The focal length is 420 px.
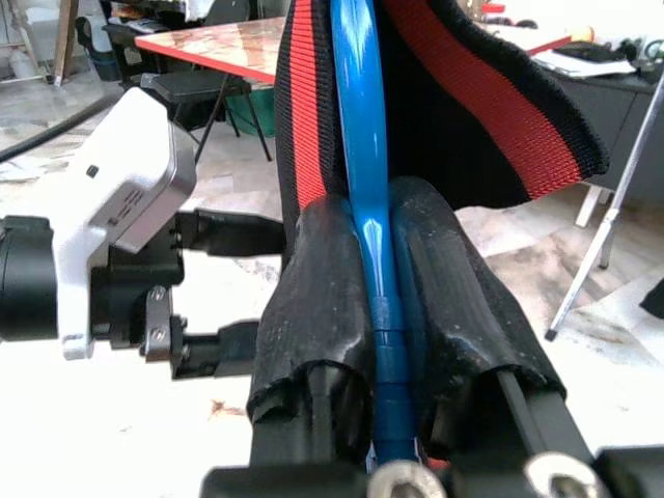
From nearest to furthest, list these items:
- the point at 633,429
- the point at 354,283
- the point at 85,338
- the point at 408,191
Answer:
the point at 354,283
the point at 408,191
the point at 85,338
the point at 633,429

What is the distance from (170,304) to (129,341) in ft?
0.08

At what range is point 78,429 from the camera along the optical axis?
3.107 ft

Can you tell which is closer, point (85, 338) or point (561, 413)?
point (561, 413)

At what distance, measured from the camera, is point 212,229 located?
0.22 meters

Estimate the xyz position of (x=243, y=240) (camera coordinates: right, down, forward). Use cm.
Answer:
(-4.9, -0.4, 23.2)

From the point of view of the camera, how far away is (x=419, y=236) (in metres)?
0.07

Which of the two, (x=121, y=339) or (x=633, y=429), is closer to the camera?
(x=121, y=339)

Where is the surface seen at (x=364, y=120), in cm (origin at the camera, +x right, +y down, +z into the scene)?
(0.6, -2.4, 7.9)

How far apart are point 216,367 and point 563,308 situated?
1.14m

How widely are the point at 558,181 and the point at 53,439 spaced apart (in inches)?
46.00

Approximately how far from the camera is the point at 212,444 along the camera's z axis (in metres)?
0.93

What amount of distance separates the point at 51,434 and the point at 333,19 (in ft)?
3.83

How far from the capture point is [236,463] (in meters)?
0.90

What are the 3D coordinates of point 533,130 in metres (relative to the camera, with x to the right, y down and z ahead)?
(0.044, -0.026, 0.091)

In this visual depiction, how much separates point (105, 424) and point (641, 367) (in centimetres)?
128.7

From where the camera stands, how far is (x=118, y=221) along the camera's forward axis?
0.16m

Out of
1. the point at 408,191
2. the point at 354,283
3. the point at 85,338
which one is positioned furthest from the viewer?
the point at 85,338

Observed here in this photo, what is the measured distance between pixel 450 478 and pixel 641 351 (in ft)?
4.19

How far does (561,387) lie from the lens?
0.07 metres

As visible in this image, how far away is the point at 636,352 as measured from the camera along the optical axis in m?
1.05

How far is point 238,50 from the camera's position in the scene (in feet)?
3.13
